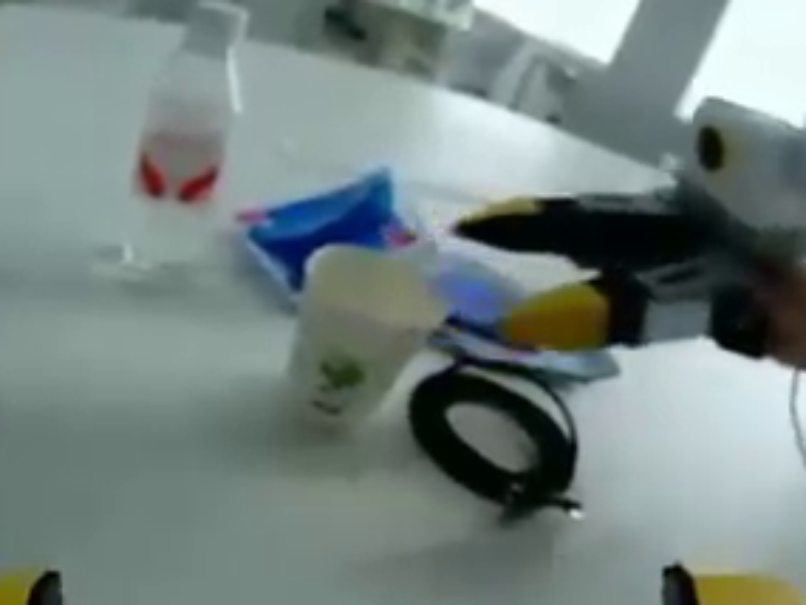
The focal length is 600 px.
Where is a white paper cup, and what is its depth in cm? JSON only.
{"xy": [346, 326], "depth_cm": 28.3}
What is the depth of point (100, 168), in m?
0.477
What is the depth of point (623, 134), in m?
2.904
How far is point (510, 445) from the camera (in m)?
0.362
